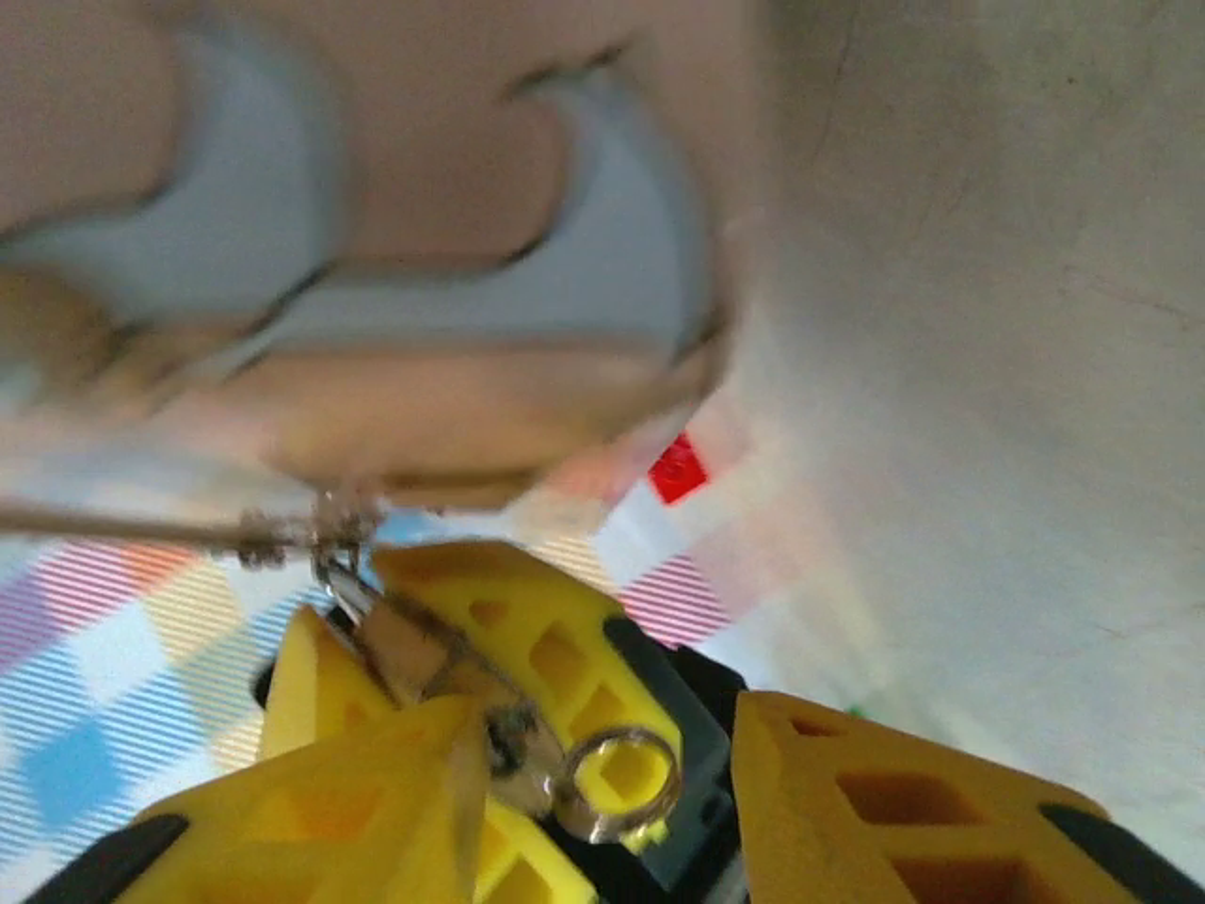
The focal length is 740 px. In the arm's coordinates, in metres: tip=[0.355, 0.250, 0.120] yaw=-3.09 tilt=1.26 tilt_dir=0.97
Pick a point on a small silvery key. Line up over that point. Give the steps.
Small silvery key: pixel (518, 754)
Spot straight below the gripper: right of the picture
Gap right in the picture ~ -0.002 m
Gap up in the picture ~ -0.006 m
Picture right, in the arm's axes = (cos(yaw), sin(yaw)) = (cos(-3.09), sin(-3.09)) = (-0.999, -0.052)
Picture up, in the arm's axes = (-sin(yaw), cos(yaw)) = (0.052, -0.999)
Move = gap right * picture right + gap up * picture up = -0.002 * (-0.999, -0.052) + (-0.006) * (0.052, -0.999) = (0.002, 0.006) m
Goal = tip + move = (0.355, 0.250) + (0.002, 0.006) = (0.357, 0.256) m
Length of the move = sqrt(0.002**2 + 0.006**2) = 0.006 m
Lined up to begin with (within 0.02 m)? 0.006 < 0.02, so yes
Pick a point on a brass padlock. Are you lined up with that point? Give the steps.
Brass padlock: pixel (405, 650)
Spot straight below the gripper: right of the picture
Gap right in the picture ~ -0.021 m
Gap up in the picture ~ -0.005 m
Picture right, in the arm's axes = (cos(yaw), sin(yaw)) = (cos(-3.09), sin(-3.09)) = (-0.999, -0.052)
Picture up, in the arm's axes = (-sin(yaw), cos(yaw)) = (0.052, -0.999)
Move = gap right * picture right + gap up * picture up = -0.021 * (-0.999, -0.052) + (-0.005) * (0.052, -0.999) = (0.021, 0.006) m
Goal = tip + move = (0.355, 0.250) + (0.021, 0.006) = (0.376, 0.256) m
Length of the move = sqrt(0.021**2 + 0.006**2) = 0.022 m
Lined up (within 0.02 m)? 0.022 >= 0.02, so no
